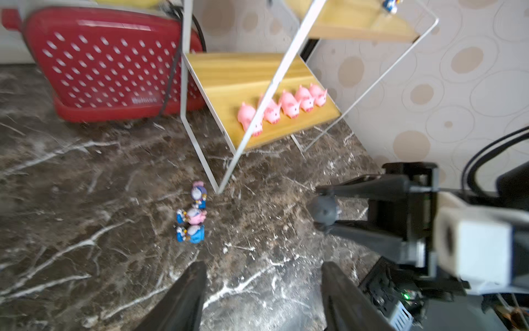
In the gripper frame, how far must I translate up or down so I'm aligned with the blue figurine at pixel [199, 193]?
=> 12.3 centimetres down
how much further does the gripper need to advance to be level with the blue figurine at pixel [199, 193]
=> ~23.8 centimetres
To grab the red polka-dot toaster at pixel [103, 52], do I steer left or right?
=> left
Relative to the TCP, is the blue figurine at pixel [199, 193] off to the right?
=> no
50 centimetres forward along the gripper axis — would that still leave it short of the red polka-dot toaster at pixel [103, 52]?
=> no
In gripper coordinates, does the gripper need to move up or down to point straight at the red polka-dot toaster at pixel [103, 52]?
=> up
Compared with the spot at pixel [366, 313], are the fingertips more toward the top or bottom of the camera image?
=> top
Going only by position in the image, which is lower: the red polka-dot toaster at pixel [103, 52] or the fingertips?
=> the fingertips
